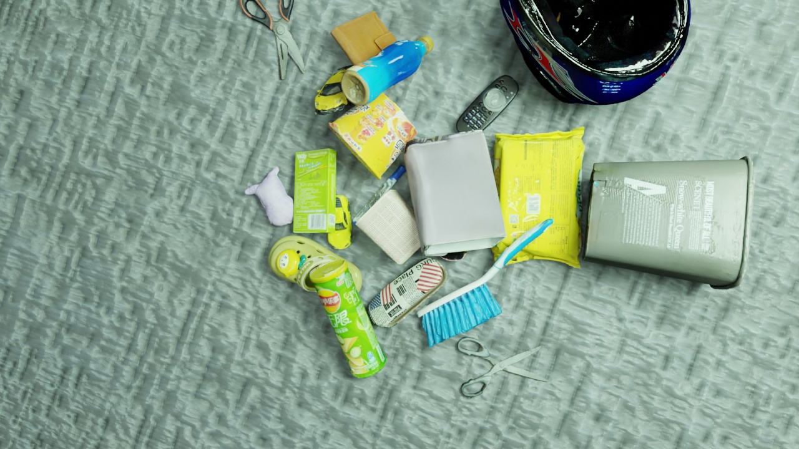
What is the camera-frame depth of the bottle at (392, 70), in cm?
99.4
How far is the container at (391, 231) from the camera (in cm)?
104.4
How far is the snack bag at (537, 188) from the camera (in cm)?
100.9
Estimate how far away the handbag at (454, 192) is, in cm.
99.1
